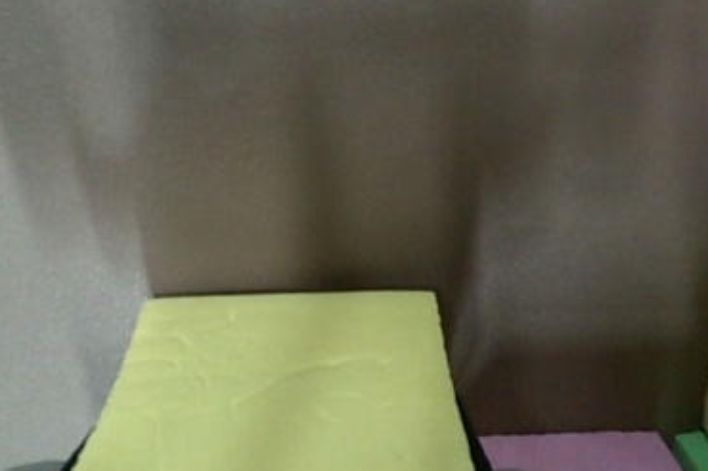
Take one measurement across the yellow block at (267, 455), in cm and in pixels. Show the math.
Physical size ≈ 6.3 cm
Edges: (81, 455), (469, 455)
Size in the image = 469 - 81 = 388 px
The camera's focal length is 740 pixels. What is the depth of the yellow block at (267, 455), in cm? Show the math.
Depth = focal length · physical size / size in the image = 740 · 6.3 / 388 = 12.0 cm
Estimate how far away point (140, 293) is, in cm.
16.5
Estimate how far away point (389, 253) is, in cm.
16.4
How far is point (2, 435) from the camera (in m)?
0.18
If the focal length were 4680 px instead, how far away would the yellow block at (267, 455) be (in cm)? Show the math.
Depth = focal length · physical size / size in the image = 4680 · 6.3 / 388 = 76.0 cm
